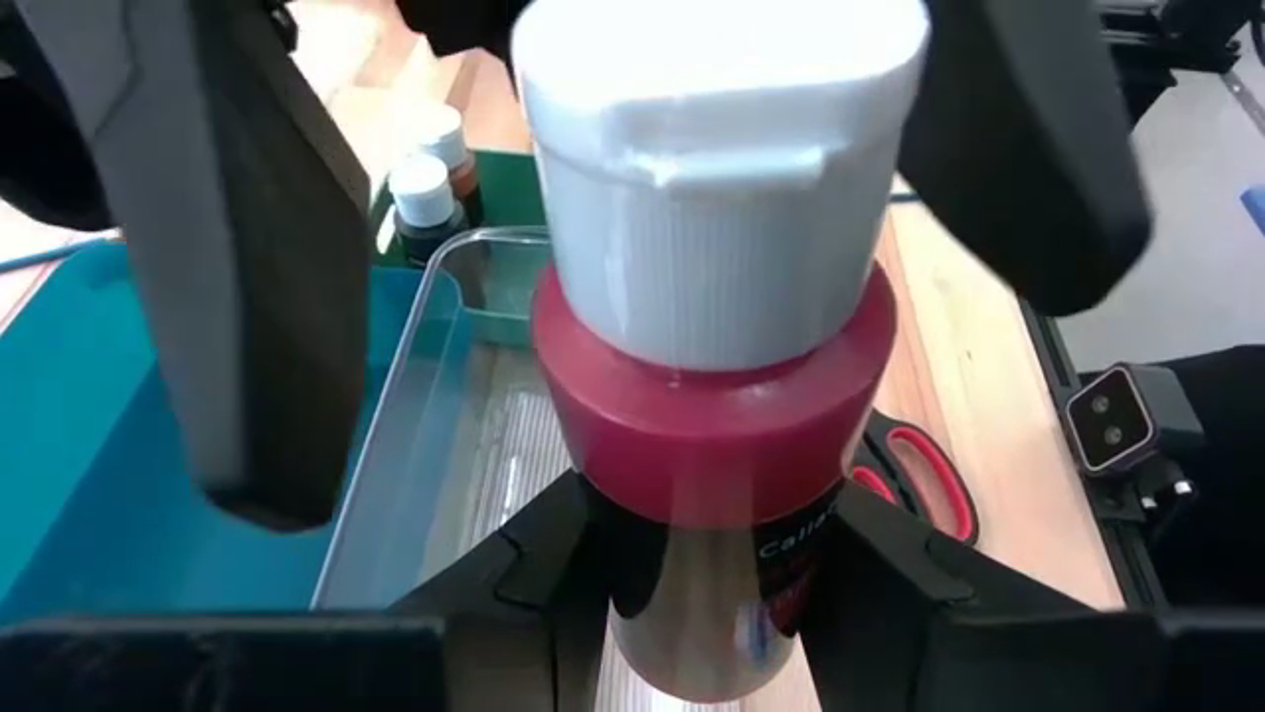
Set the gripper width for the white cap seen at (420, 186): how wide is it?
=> 25 millimeters
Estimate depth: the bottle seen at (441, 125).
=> 313 millimeters
